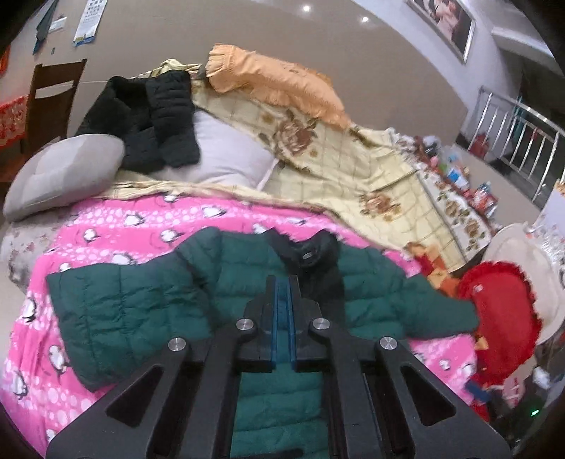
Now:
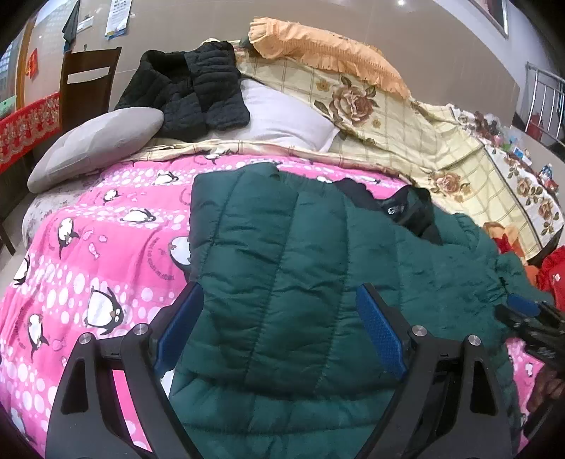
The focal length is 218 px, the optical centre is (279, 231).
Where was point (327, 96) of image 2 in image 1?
[270, 128]
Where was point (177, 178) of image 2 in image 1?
[143, 220]
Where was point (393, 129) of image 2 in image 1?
[329, 158]
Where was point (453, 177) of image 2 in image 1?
[384, 198]
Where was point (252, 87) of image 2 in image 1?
[204, 120]
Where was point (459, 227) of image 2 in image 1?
[367, 260]
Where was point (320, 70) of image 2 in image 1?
[267, 104]
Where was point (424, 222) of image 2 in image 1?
[330, 262]
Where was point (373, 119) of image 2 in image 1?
[311, 149]
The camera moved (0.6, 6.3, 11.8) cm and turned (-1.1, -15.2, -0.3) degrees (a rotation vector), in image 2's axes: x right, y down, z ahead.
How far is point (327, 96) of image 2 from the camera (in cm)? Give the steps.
Same point in image 1: (270, 128)
Lens distortion: too large to triangulate
Depth ≈ 68.4 cm
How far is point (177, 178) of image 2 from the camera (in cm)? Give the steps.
Same point in image 1: (143, 220)
Lens distortion: too large to triangulate
Depth ≈ 36.2 cm
